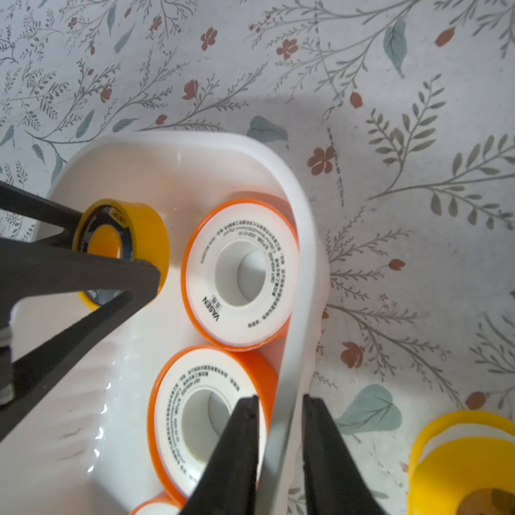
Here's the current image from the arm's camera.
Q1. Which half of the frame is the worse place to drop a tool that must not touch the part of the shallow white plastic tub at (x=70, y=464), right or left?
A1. Left.

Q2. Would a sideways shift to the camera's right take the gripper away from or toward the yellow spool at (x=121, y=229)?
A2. Away from.

